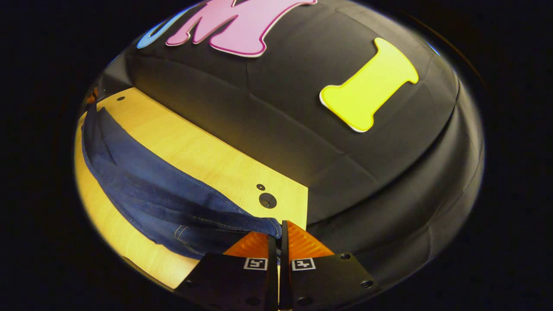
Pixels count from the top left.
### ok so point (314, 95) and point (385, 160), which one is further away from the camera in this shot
Point (385, 160).

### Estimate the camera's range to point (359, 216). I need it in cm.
It's roughly 41.9 centimeters from the lens.

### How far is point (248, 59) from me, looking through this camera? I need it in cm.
The camera is 22.7 centimeters from point (248, 59).

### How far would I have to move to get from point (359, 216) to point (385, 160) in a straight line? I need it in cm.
Somewhere around 26.7 centimeters.

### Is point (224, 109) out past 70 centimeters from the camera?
No.

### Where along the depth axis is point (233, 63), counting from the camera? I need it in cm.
I'd estimate 24.2 centimeters.

